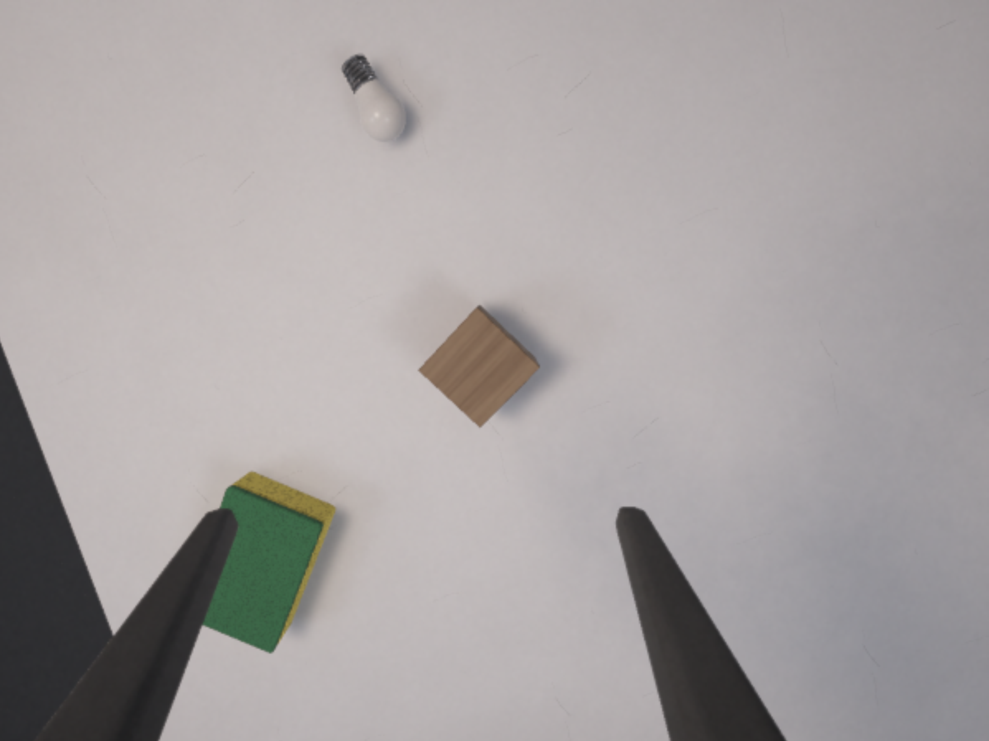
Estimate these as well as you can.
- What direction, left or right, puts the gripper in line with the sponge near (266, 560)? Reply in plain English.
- From what I can see, left.
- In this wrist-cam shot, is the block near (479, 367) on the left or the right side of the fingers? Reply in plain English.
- Right for the block near (479, 367).
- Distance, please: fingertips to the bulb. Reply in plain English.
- The gap is 275 mm.
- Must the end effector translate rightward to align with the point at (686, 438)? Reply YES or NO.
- YES.
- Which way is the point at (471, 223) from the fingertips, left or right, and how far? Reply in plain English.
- Approximately 14 mm to the right.
